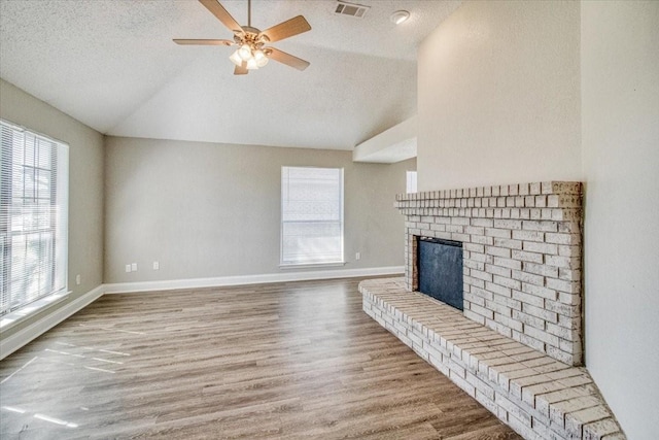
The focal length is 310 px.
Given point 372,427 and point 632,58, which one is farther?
point 372,427

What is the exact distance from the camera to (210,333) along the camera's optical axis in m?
3.30

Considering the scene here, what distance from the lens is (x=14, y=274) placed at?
2988 mm

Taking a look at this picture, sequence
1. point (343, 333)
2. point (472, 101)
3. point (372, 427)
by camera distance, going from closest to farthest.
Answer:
point (372, 427) < point (472, 101) < point (343, 333)

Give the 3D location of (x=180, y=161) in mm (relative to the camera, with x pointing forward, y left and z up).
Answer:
(5184, 2517, 993)

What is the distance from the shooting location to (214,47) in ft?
11.2

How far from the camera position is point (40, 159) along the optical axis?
3340 millimetres

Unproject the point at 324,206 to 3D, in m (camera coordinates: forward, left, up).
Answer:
(5.89, 0.09, 0.26)

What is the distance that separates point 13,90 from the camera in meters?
2.83

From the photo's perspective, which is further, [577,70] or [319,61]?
[319,61]

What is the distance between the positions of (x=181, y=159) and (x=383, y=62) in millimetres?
3580

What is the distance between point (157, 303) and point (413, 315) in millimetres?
3589

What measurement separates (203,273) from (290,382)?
11.6 feet

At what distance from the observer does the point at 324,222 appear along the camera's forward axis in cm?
588

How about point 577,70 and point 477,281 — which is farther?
point 477,281

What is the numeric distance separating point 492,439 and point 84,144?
17.9 ft

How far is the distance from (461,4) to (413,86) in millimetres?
1660

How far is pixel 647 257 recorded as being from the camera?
128 cm

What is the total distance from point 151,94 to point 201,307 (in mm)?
2911

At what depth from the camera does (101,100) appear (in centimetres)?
371

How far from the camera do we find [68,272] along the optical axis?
12.6 feet

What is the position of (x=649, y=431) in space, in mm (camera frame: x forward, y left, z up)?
(1208, -1260, -832)

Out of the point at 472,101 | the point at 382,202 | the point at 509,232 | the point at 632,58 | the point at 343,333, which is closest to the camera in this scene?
the point at 632,58
